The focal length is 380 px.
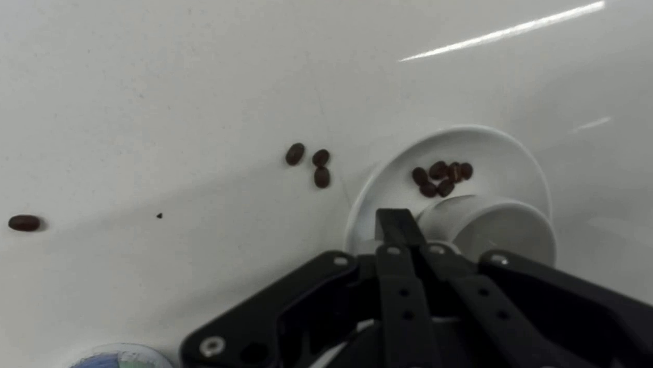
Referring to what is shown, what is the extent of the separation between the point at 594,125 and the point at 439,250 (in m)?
0.17

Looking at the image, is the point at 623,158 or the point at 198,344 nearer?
the point at 198,344

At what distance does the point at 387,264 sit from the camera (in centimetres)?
11.8

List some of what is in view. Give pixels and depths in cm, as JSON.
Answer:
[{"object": "cup", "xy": [441, 219], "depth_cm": 19.4}]

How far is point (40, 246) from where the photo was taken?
17.0 cm

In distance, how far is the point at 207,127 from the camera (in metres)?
0.17

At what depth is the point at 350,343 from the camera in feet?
0.30

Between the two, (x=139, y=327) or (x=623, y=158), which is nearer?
(x=139, y=327)

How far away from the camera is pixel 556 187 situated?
231 mm

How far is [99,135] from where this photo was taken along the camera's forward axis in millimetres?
165

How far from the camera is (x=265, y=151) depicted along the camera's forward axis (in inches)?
7.23

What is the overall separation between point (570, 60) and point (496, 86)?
47mm

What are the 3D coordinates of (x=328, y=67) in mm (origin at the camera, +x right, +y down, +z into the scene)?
(1, -55, 181)

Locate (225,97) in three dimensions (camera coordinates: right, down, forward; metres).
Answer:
(-0.046, -0.039, 0.173)

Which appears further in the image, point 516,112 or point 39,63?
point 516,112

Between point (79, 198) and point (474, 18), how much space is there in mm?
206

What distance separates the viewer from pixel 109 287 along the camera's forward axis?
18.2cm

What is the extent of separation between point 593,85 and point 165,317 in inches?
10.49
